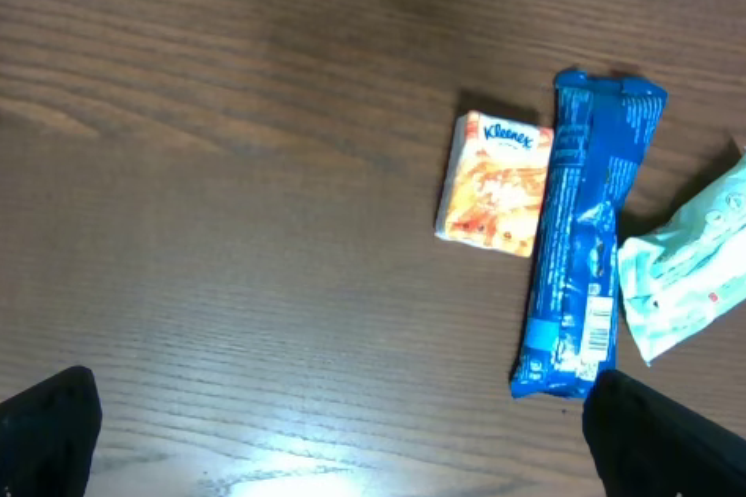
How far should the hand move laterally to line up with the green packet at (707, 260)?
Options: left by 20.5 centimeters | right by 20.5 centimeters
right by 20.5 centimeters
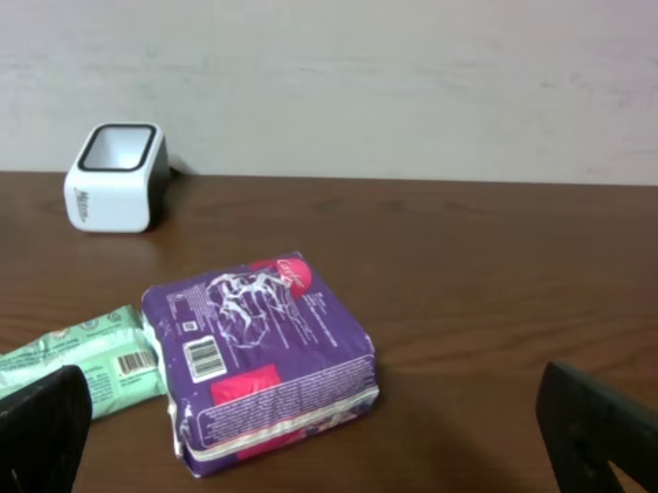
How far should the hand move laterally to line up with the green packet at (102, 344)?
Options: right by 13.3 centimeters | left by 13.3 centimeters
left by 13.3 centimeters
